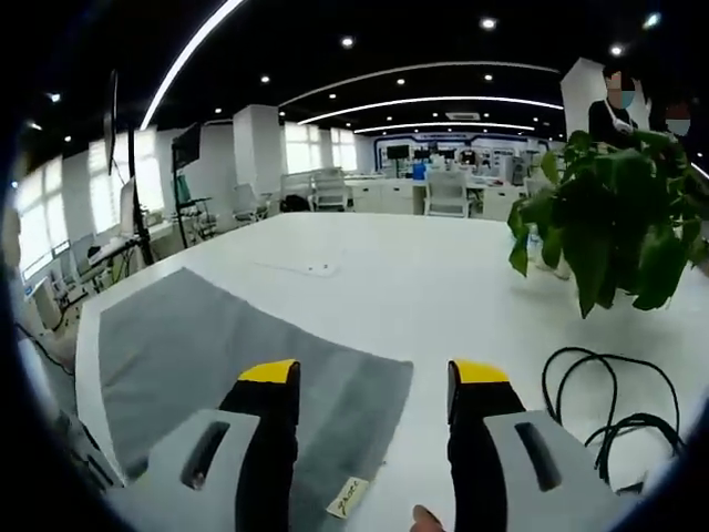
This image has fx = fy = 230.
The spot at pixel [438, 354] and the spot at pixel [346, 77] differ in depth, and the closer of them is the spot at pixel [438, 354].
The z-distance from the camera to the grey towel seen at [211, 355] is 0.25 m.
The direct distance between the spot at pixel [438, 354] and the grey towel seen at [211, 355] works out to 0.30 m.
From where the picture was taken, the spot at pixel [174, 323] is about 0.31 m away.
In camera coordinates, the spot at pixel [341, 145] has a depth of 5.73 m.
In the real scene, the spot at pixel [401, 137] and the spot at pixel [174, 323] are separated by 6.45 m, point to point.
